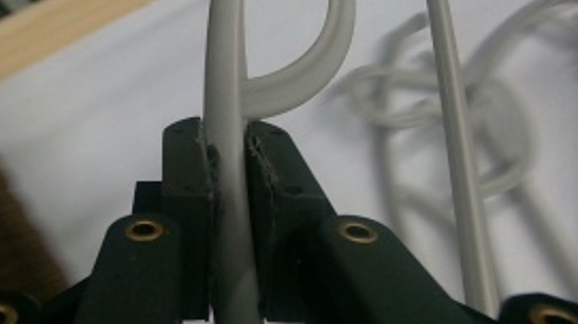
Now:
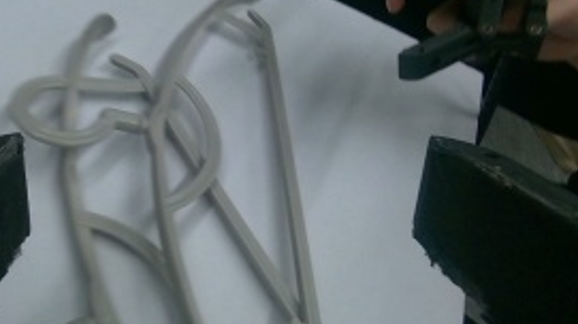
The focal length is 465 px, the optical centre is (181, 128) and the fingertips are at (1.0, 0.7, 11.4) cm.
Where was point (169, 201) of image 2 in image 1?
[479, 187]
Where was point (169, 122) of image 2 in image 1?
[480, 118]
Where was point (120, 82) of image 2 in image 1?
[430, 76]
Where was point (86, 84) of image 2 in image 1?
[400, 75]
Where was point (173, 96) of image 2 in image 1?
[485, 95]
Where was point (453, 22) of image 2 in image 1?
out of view
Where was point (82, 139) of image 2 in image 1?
[400, 122]
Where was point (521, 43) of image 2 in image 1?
out of view
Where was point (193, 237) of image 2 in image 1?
[496, 221]
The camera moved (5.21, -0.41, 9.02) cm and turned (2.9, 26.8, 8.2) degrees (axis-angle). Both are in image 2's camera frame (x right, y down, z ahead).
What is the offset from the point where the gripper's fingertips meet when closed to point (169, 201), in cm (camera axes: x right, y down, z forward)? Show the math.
Same point in image 1: (479, 187)
Lens distortion: small
Corrected for the turn = (479, 187) rotated by (-2.9, -26.8, -8.2) degrees = (236, 178)
Shift in x = 236 − 169 = 67 px
Pixels from centre = 236 − 181 = 55 px
Depth = (focal length × move right − pixels from centre × move ahead) / shift = (465 × 5.21 − 55 × 9.02) / 67 = (2422.65 − 496.1) / 67 = 1926.55 / 67 = 28.8 cm
Right of the camera = (x − centre x) × depth / focal length = (169 − 181) × 28.8 / 465 = -0.7 cm
Down from the camera = (y − centre y) × depth / focal length = (201 − 128) × 28.8 / 465 = 4.5 cm
From the fingertips = (right, down, depth) − fingertips = (-0.7, 4.5, 28.8) − (1.0, 0.7, 11.4) = (-1.7, 3.8, 17.4) cm
Between the fingers? no
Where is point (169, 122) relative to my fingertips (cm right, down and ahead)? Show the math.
Same point in image 1: (480, 118)
Lens distortion: small
Corrected for the turn = (480, 118) rotated by (-2.9, -26.8, -8.2) degrees = (228, 120)
Shift in x = 228 − 169 = 59 px
Pixels from centre = 228 − 181 = 47 px
Depth = (focal length × move right − pixels from centre × move ahead) / shift = (465 × 5.21 − 47 × 9.02) / 59 = (2422.65 − 423.94) / 59 = 1998.71 / 59 = 33.9 cm
Right of the camera = (x − centre x) × depth / focal length = (169 − 181) × 33.9 / 465 = -0.9 cm
Down from the camera = (y − centre y) × depth / focal length = (122 − 128) × 33.9 / 465 = -0.4 cm
From the fingertips = (right, down, depth) − fingertips = (-0.9, -0.4, 33.9) − (1.0, 0.7, 11.4) = (-1.9, -1.1, 22.5) cm
Between the fingers? no
